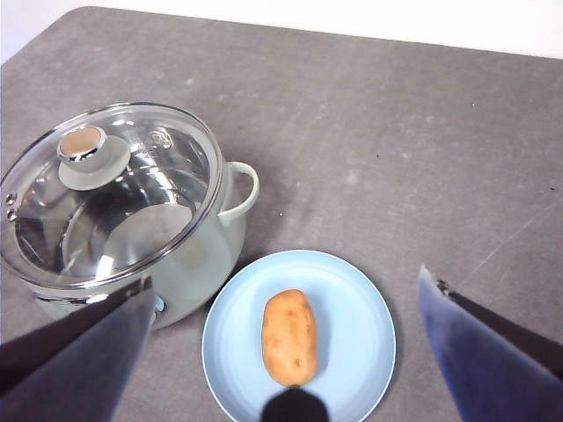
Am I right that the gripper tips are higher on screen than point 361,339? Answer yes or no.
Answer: Yes.
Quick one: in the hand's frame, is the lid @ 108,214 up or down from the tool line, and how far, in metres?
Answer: The gripper should go 0.116 m down.
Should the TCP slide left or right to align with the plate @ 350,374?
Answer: Pretty sure it's right.
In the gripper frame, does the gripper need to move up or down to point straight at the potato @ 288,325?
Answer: It's down in the gripper's frame.
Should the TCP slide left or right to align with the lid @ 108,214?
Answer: Pretty sure it's left.
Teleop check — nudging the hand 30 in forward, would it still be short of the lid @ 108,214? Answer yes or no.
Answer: No.
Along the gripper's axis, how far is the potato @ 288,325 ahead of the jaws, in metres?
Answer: Close to 0.203 m.
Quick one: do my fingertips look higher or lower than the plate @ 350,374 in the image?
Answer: In the image, the fingertips appear higher than the plate @ 350,374.
